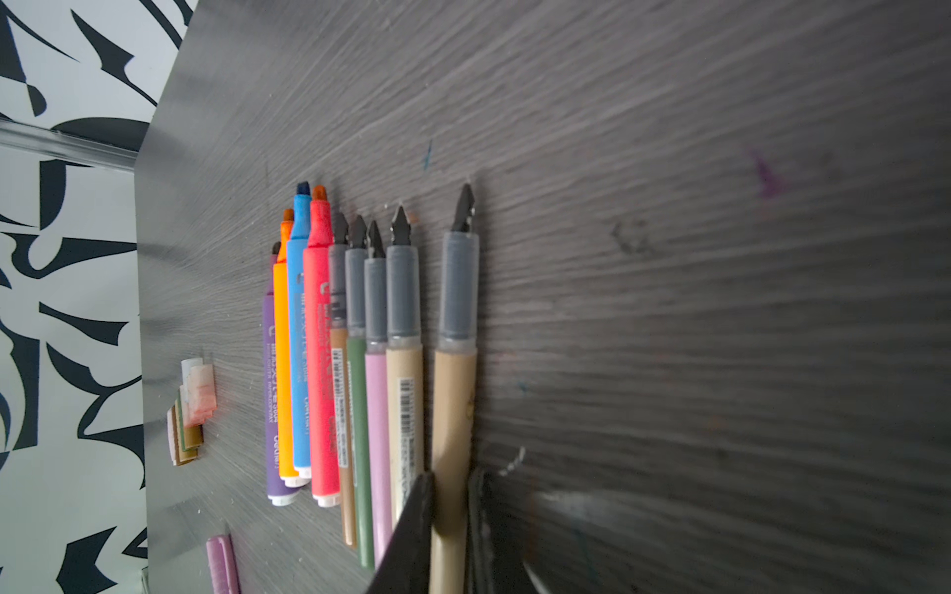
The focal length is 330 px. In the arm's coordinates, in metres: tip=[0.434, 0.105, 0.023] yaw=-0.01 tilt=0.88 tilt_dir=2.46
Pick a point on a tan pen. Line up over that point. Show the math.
Tan pen: at (456, 401)
Going straight down, the gripper lands at: (451, 489)
Gap right in the image ≈ 0.002 m
Gap up in the image ≈ 0.024 m
Image right, in the arm's axes = (cos(yaw), sin(yaw)) = (cos(-0.01), sin(-0.01)) = (1.000, -0.010)
Image up, in the arm's axes = (-sin(yaw), cos(yaw)) = (0.010, 1.000)
Move = gap right × image right + gap up × image up = 0.002 × (1.000, -0.010) + 0.024 × (0.010, 1.000) = (0.002, 0.024) m
Goal = tip + move = (0.434, 0.105) + (0.002, 0.024) = (0.436, 0.129) m
Distance to move = √(0.002² + 0.024²) = 0.024 m
Lined up already (within 0.02 m)? 0.024 ≥ 0.02, so no
